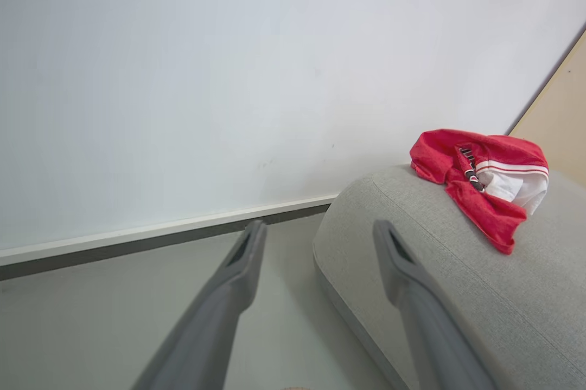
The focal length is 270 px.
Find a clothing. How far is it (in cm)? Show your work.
Pixel: (491, 167)
Edges: (444, 129), (533, 212)
Apparent size = sqrt((533 - 444)^2 + (212 - 129)^2) = 122 px
Actual size: about 20.1 cm
Distance = focal length * actual size / apparent size = 270 * 20.1 / 122 = 44.5 cm
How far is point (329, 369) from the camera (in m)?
0.522
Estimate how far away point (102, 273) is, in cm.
51.9
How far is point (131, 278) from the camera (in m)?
0.533
